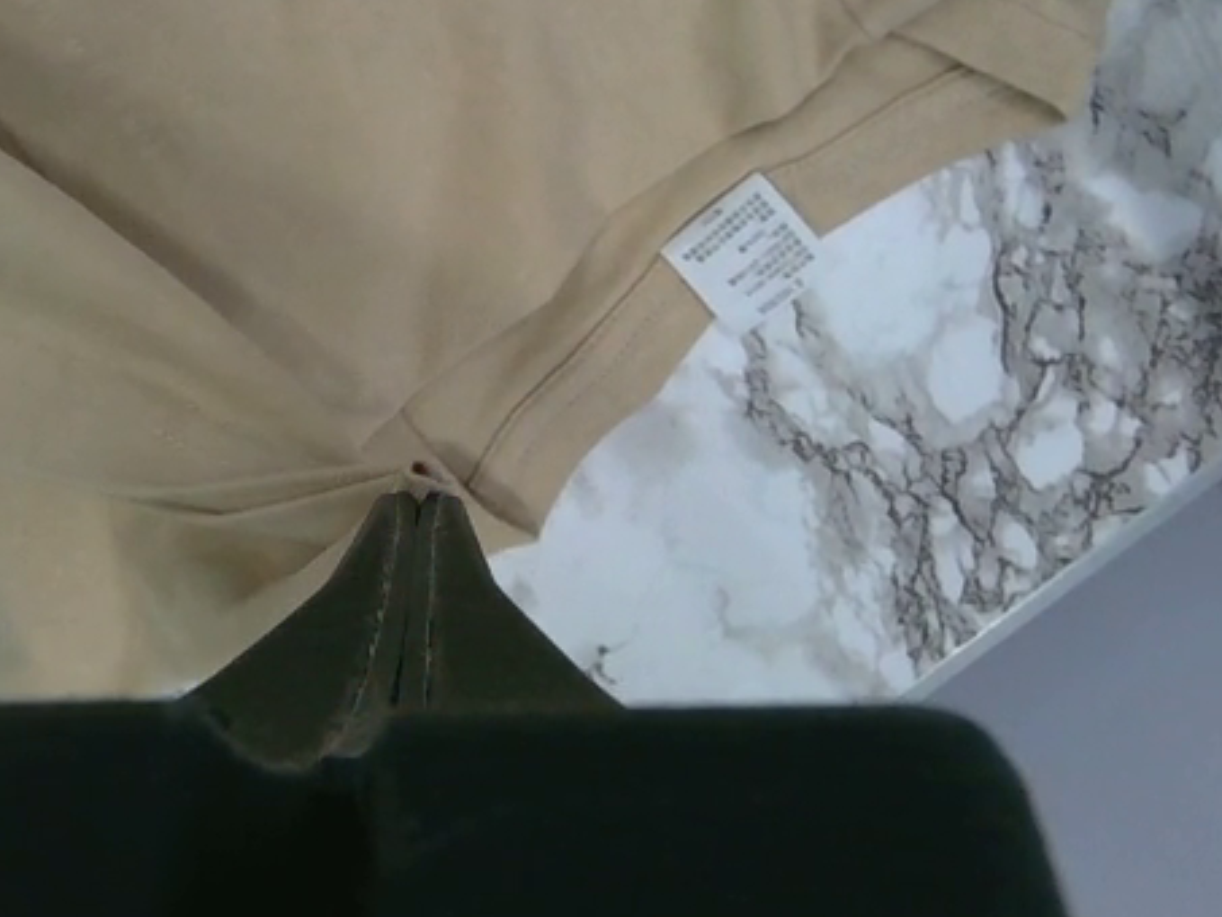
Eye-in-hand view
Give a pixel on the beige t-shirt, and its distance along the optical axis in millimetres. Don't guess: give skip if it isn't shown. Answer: 219,106, 225 millimeters
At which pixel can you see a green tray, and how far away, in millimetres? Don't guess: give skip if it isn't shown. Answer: skip
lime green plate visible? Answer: no
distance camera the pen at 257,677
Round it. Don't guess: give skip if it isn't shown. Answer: skip
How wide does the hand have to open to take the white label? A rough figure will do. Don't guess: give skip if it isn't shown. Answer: 31 millimeters
